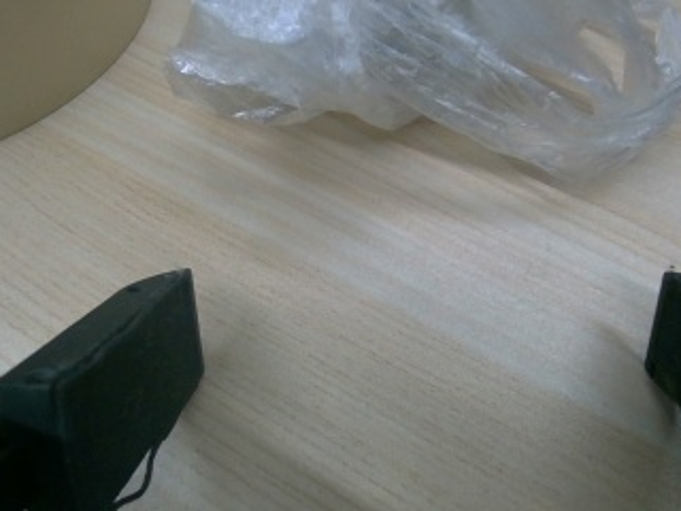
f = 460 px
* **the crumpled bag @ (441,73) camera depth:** 9.7 cm.
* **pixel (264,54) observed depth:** 9.4 cm.
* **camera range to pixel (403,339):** 10.0 cm.
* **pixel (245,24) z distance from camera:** 9.3 cm.
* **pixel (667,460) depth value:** 8.4 cm.
